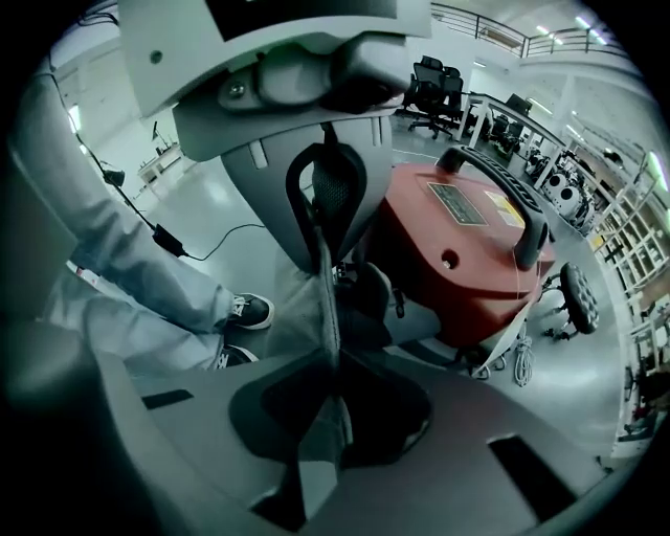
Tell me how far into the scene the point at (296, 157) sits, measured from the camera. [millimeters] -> Close to 60 millimeters.
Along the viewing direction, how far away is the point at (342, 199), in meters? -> It's about 0.096 meters away.
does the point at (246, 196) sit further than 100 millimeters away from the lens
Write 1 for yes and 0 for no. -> 0
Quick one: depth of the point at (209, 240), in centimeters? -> Its depth is about 61.0 centimeters.
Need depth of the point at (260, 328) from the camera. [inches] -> I'd estimate 16.4 inches.
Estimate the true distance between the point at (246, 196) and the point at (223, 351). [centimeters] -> My estimate is 48.3 centimeters.
